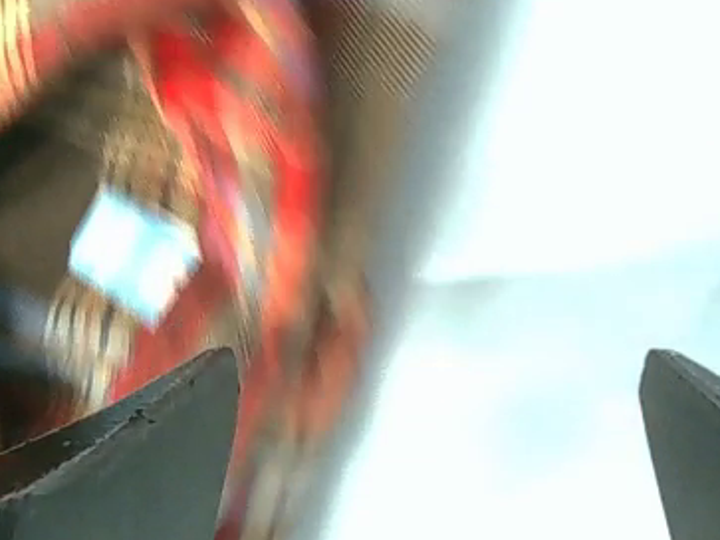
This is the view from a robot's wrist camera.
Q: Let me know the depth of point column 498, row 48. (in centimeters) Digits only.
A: 16.3
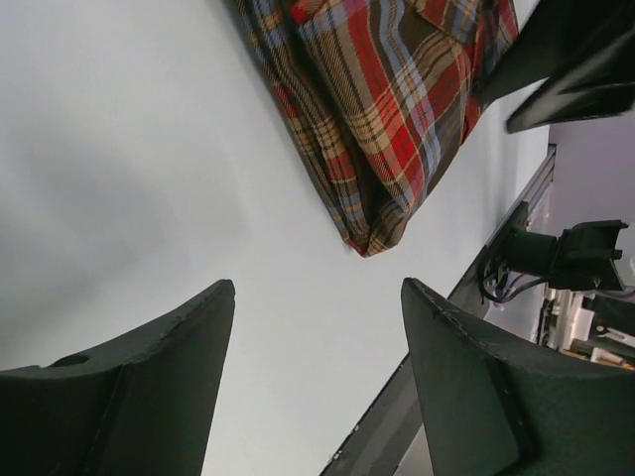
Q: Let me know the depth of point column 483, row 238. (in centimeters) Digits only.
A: 51.3
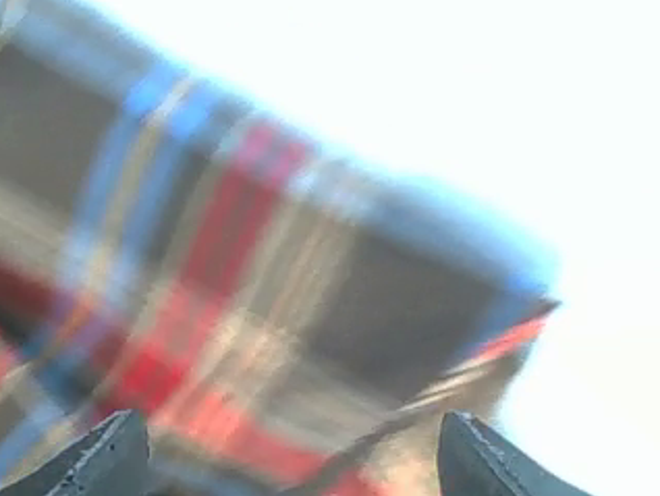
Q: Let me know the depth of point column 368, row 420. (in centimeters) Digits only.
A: 23.3
